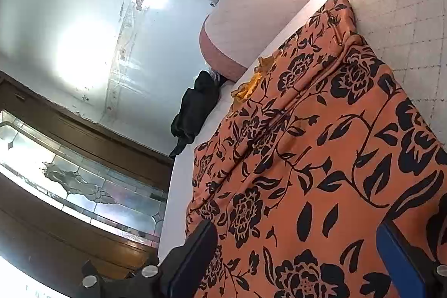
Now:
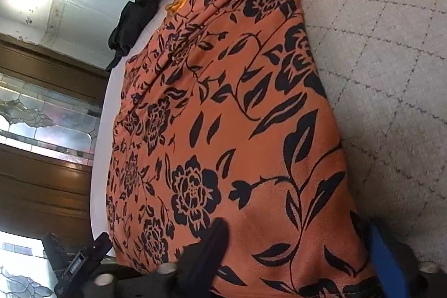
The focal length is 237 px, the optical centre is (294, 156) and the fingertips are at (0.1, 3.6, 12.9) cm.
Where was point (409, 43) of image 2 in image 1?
out of view
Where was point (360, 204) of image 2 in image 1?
out of view
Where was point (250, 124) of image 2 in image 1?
[378, 212]
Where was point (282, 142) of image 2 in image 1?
[424, 226]
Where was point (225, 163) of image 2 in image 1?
[352, 256]
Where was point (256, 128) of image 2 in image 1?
[386, 214]
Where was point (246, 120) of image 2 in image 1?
[371, 208]
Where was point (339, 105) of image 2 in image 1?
out of view
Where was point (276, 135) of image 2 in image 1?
[415, 220]
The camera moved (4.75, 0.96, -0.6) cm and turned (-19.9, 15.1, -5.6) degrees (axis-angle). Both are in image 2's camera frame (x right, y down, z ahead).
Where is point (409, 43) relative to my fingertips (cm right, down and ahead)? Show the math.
Same point in image 1: out of view, so can't triangulate
Depth ≈ 12.3 cm
Right of the camera ≈ 7.2 cm
Down from the camera ≈ -7.1 cm
Offset = (right, down, depth) − fingertips = (7.2, -7.1, 12.3) − (0.1, 3.6, 12.9) = (7.1, -10.7, -0.6) cm
Would closing now pinch that exact spot? no
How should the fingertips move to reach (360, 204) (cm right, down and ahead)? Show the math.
Same point in image 1: out of view, so can't triangulate
Depth ≈ 13.2 cm
Right of the camera ≈ 3.8 cm
Down from the camera ≈ 2.8 cm
Offset = (right, down, depth) − fingertips = (3.8, 2.8, 13.2) − (0.1, 3.6, 12.9) = (3.7, -0.8, 0.3) cm
Would closing now pinch that exact spot? maybe
